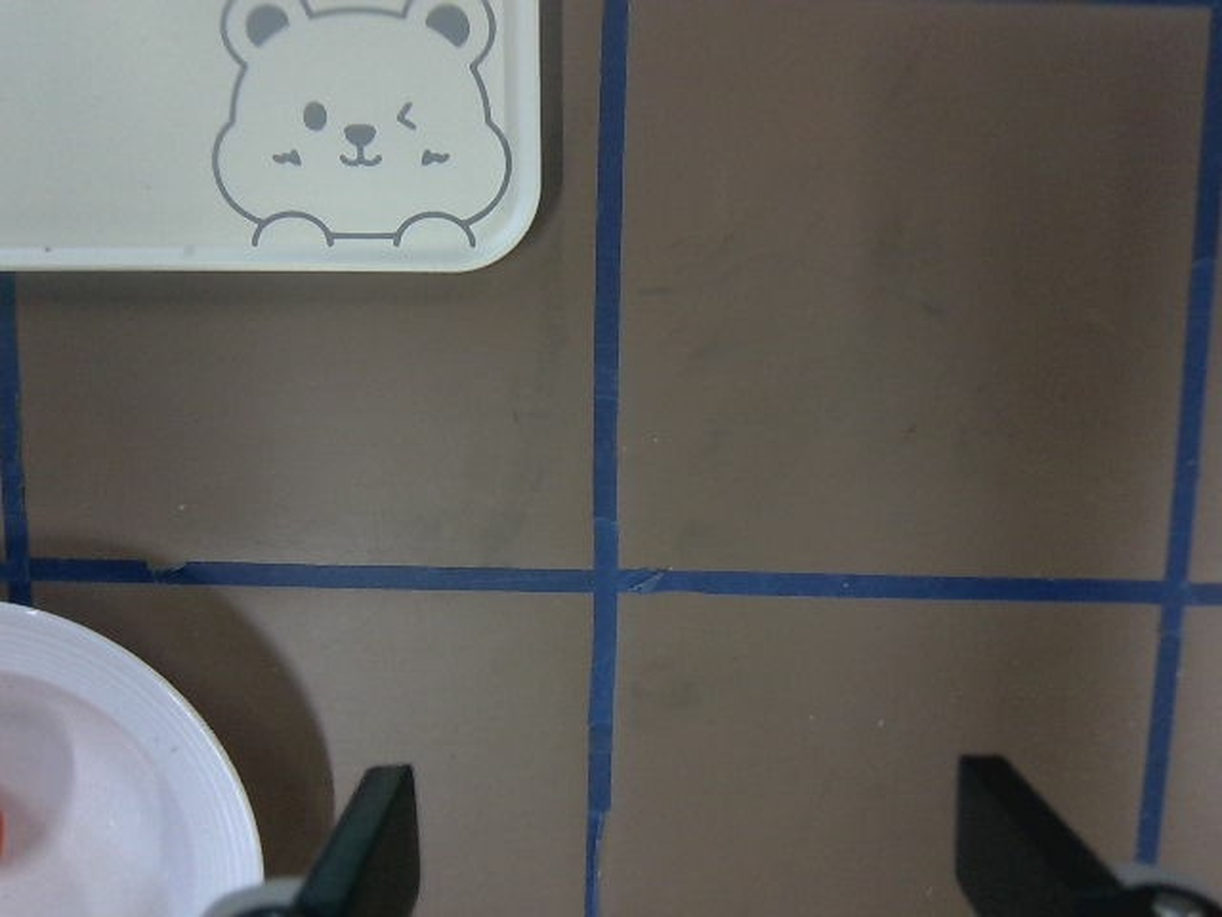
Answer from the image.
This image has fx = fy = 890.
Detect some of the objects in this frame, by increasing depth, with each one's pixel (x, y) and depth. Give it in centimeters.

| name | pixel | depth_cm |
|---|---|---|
| white bear tray | [140, 134] | 34.6 |
| white plate | [117, 799] | 37.6 |

